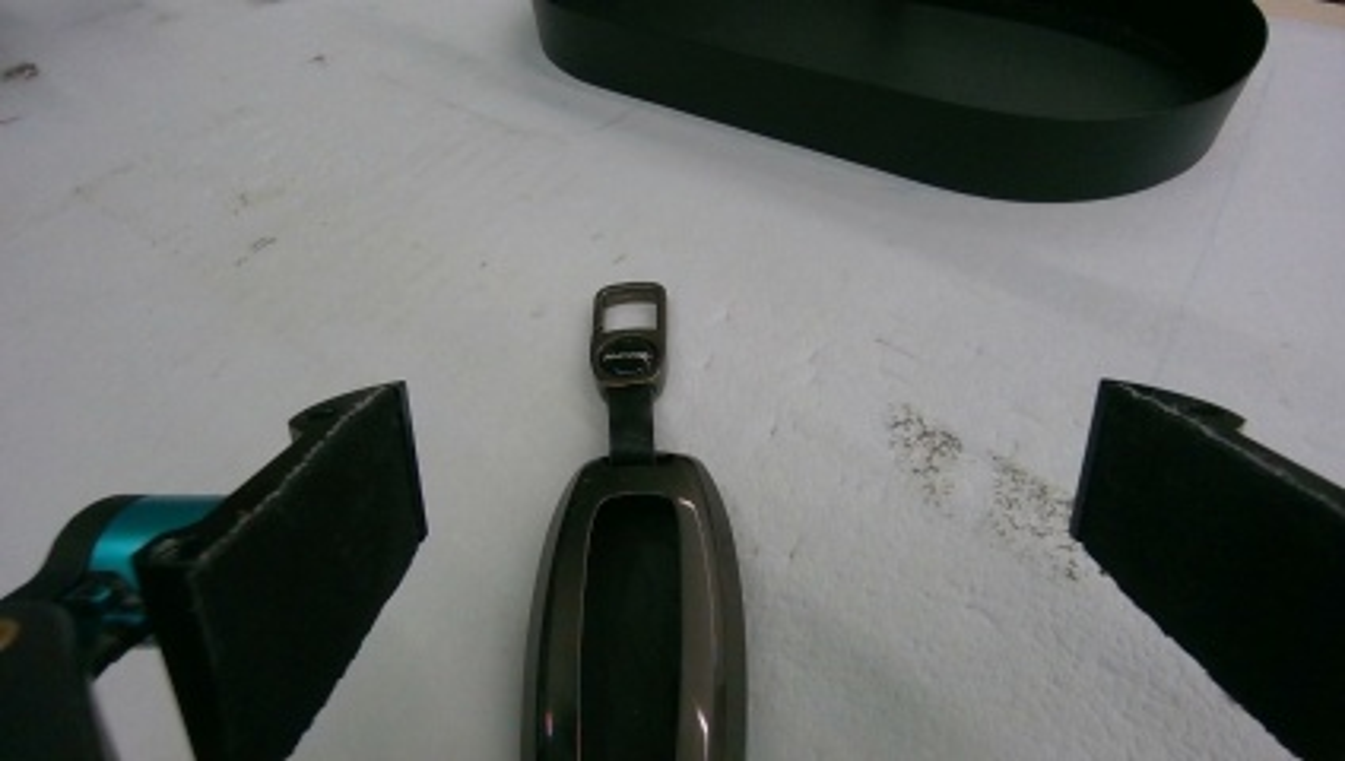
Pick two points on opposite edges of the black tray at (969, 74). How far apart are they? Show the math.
Real span ≈ 19.4 cm
Opposite edges: (651, 99), (1235, 99)
Apparent span = 1235 − 651 = 584 px
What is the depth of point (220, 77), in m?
0.325
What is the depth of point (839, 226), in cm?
22.2
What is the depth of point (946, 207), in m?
0.225
